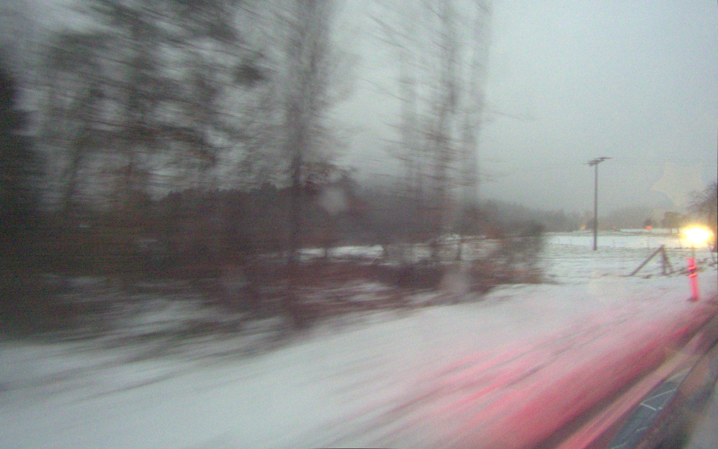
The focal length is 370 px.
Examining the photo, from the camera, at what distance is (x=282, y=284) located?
10261 millimetres

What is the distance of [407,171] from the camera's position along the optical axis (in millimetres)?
13327

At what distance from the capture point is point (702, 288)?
32.6 ft

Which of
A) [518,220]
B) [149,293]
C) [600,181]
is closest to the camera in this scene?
[149,293]

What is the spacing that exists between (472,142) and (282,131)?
625 centimetres

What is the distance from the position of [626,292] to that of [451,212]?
5.01 metres

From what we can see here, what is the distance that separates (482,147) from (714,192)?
153 ft

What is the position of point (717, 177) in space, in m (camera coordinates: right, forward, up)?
(39.64, 40.51, 4.52)

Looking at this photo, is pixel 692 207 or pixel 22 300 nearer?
pixel 22 300

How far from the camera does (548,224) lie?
14.6 meters

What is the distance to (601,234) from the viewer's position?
5041 cm

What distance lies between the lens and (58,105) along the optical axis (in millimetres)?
5779

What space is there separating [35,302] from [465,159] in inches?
410

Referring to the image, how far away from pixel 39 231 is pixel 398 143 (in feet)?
38.2

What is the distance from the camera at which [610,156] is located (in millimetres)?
49359

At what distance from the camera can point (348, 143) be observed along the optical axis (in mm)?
18624

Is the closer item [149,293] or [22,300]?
[22,300]

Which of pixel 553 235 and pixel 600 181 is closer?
pixel 553 235

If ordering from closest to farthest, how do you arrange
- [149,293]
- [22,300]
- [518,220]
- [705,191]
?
[22,300]
[149,293]
[518,220]
[705,191]

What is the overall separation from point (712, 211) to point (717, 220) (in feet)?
3.99

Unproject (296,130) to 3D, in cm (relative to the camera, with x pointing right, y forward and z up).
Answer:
(-78, 500, 117)

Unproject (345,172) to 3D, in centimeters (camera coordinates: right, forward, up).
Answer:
(-104, 4475, 554)

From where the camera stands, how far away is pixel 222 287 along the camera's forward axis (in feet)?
33.4
